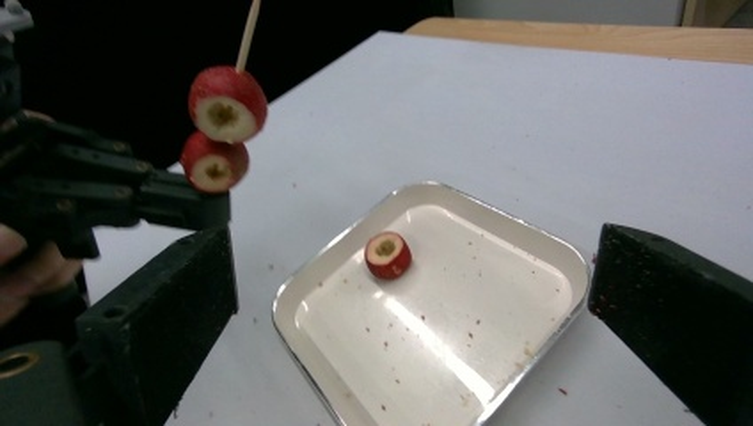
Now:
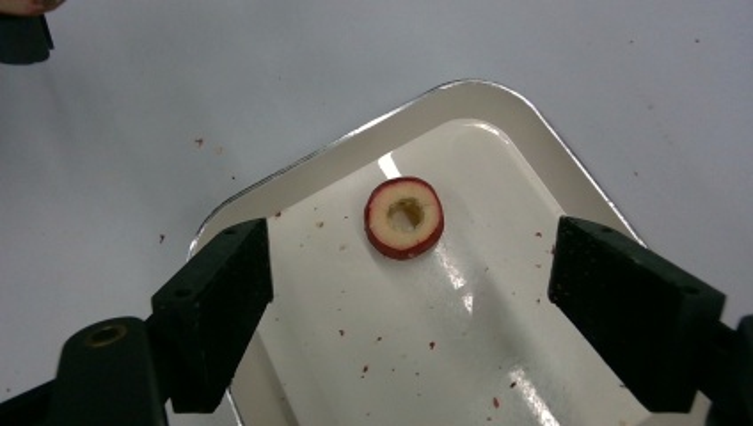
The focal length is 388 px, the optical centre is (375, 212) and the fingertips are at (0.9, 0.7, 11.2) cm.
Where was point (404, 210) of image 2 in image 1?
[385, 249]
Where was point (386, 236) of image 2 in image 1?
[376, 261]
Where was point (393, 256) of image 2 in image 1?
[387, 276]
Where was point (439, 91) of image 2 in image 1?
[391, 196]
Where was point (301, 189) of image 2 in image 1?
[329, 267]
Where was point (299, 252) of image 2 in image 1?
[336, 298]
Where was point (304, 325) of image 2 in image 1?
[345, 334]
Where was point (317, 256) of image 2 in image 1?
[346, 296]
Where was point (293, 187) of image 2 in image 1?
[323, 267]
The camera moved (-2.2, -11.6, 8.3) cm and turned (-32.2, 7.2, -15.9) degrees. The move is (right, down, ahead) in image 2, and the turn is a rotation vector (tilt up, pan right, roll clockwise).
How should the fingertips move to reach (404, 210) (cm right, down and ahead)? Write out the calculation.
Match in image 1: (385, 249)
Lens distortion: small
Without the rotation = (385, 249) rotated by (32.2, -7.2, 15.9) degrees = (355, 13)
Parallax in y = 13 - 210 = -197 px
Pixels from centre = 13 - 212 = -199 px
Depth = (focal length * move down - pixels from centre * move ahead) / parallax = (388 * (-11.6) - (-199) * 8.3) / (-197) = (-4500.8 - (-1651.7)) / (-197) = -2849.1 / (-197) = 14.5 cm
Right of the camera = (x - centre x) * depth / focal length = (404 - 375) * 14.5 / 388 = 1.1 cm
Down from the camera = (y - centre y) * depth / focal length = (210 - 212) * 14.5 / 388 = -0.1 cm
Offset = (right, down, depth) - fingertips = (1.1, -0.1, 14.5) - (0.9, 0.7, 11.2) = (0.2, -0.8, 3.3) cm
Between the fingers? no
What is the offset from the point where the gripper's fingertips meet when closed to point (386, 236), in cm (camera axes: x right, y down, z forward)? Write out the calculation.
Match in image 1: (376, 261)
Lens distortion: small
Without the rotation = (376, 261) rotated by (32.2, -7.2, 15.9) degrees = (342, 24)
Parallax in y = 24 - 236 = -212 px
Pixels from centre = 24 - 212 = -188 px
Depth = (focal length * move down - pixels from centre * move ahead) / parallax = (388 * (-11.6) - (-188) * 8.3) / (-212) = (-4500.8 - (-1560.4)) / (-212) = -2940.4 / (-212) = 13.9 cm
Right of the camera = (x - centre x) * depth / focal length = (386 - 375) * 13.9 / 388 = 0.4 cm
Down from the camera = (y - centre y) * depth / focal length = (236 - 212) * 13.9 / 388 = 0.9 cm
Offset = (right, down, depth) - fingertips = (0.4, 0.9, 13.9) - (0.9, 0.7, 11.2) = (-0.5, 0.2, 2.7) cm
Between the fingers? no
